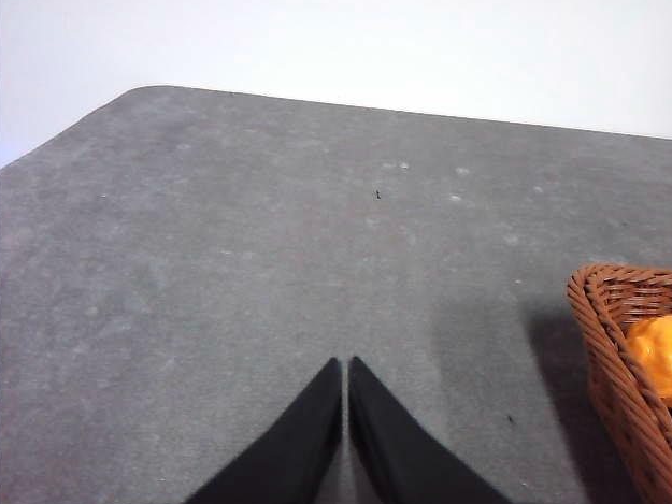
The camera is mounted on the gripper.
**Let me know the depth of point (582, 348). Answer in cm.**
That's 31.6 centimetres.

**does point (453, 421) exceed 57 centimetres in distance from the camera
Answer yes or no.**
no

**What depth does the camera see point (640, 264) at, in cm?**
About 40.9 centimetres from the camera.

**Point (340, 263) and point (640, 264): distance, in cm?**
approx 25.6 centimetres

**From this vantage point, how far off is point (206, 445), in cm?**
Close to 23.8 centimetres.

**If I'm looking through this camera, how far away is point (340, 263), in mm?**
Depth: 377 millimetres.

